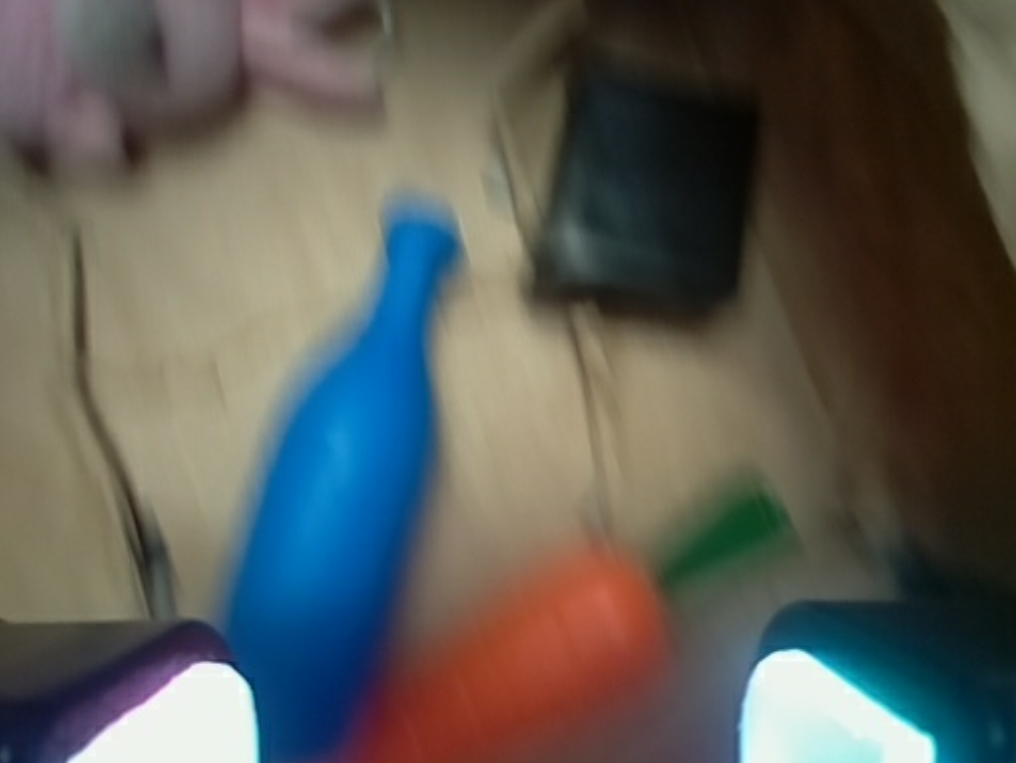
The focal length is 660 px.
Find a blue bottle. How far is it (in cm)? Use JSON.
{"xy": [343, 483], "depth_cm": 12.5}
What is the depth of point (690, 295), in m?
0.137
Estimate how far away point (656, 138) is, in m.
0.139
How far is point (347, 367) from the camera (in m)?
0.132
